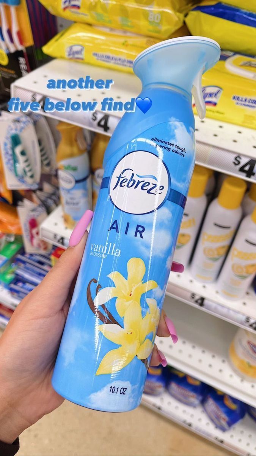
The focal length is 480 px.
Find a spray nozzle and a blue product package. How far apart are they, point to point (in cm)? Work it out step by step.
Spray nozzle: pixel (179, 64), depth ≈ 28.8 cm
Blue product package: pixel (134, 230), depth ≈ 28.9 cm
Gap in the image plane ≈ 10.4 cm
Depth gap = 28.9 - 28.8 = 0.1 cm
Straight-line distance = √(gap in the image plane² + depth gap²) = √(10.4² + 0.1²) = 10.4 cm
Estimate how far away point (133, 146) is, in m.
0.293
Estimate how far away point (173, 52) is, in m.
0.282
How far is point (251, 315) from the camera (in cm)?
39.9
